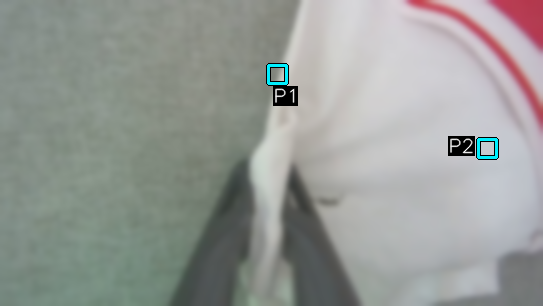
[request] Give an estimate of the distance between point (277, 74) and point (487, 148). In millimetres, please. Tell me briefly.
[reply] 82 millimetres
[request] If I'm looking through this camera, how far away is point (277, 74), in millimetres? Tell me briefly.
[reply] Around 100 millimetres.
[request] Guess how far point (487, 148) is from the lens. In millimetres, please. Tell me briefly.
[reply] 111 millimetres, roughly.
